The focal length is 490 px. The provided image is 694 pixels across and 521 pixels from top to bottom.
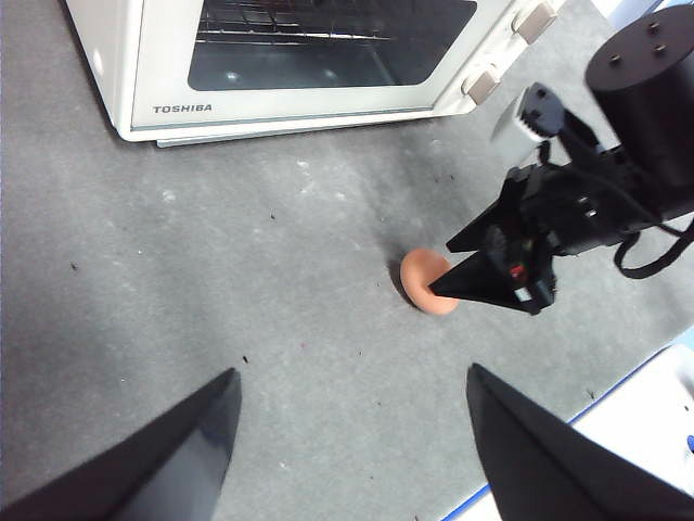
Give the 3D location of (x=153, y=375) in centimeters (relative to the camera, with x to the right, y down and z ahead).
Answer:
(-12.5, 7.1, 30.6)

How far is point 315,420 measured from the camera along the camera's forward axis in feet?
1.105

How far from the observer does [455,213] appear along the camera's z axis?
50.0 cm

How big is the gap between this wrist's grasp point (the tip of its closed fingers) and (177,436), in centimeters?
4.8

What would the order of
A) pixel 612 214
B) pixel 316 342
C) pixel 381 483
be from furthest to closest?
1. pixel 316 342
2. pixel 381 483
3. pixel 612 214

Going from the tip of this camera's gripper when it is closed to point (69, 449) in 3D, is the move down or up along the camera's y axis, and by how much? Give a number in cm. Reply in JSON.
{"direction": "down", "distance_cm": 7.3}

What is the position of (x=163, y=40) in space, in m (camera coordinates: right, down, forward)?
(-0.112, -0.128, 0.288)

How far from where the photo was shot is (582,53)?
2.701ft

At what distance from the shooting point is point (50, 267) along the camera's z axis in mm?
310

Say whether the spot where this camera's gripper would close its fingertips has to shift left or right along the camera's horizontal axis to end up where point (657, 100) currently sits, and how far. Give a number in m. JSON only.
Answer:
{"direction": "right", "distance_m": 0.145}

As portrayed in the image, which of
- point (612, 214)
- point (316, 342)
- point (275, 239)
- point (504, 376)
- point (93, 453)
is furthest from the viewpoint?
point (504, 376)

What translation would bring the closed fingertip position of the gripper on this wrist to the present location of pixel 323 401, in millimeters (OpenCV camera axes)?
(-23, 69, 223)

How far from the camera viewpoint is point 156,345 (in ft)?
1.035

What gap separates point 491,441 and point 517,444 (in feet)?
0.045

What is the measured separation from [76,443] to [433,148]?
41.9cm

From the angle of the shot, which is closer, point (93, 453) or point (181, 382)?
point (93, 453)

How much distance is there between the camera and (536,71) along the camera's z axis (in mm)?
719

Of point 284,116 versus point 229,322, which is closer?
point 229,322

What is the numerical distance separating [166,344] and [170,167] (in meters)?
0.143

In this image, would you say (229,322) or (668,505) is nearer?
(668,505)

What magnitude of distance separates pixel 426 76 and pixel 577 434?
0.418m

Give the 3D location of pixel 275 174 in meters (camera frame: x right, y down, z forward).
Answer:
(-0.068, -0.075, 0.425)

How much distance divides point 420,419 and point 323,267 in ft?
0.456

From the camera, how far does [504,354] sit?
439 mm

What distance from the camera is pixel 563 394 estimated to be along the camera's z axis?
0.445 meters

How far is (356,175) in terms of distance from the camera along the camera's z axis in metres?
0.466

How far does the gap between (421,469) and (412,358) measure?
3.22 inches
